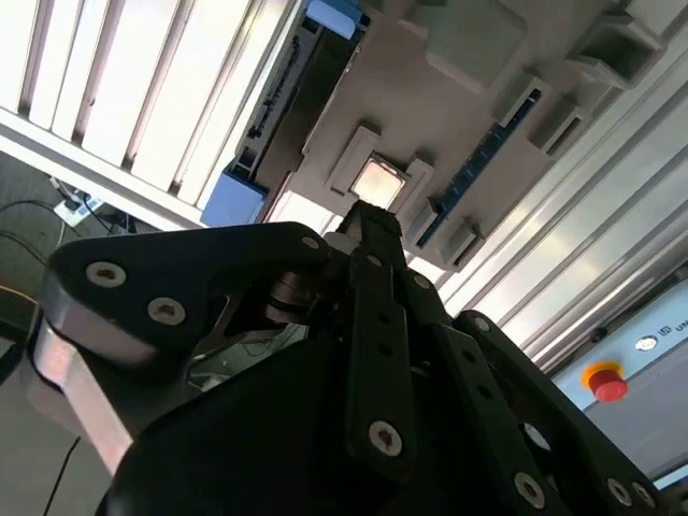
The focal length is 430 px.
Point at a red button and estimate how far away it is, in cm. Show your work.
Position in the image: (607, 386)
Edges: (608, 370), (608, 401)
Apparent size = 401 - 370 = 31 px
Physical size: about 2.8 cm
Depth = focal length * physical size / apparent size = 430 * 2.8 / 31 = 38.8 cm
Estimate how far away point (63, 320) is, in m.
0.068
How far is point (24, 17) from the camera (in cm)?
28.6
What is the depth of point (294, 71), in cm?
15.5
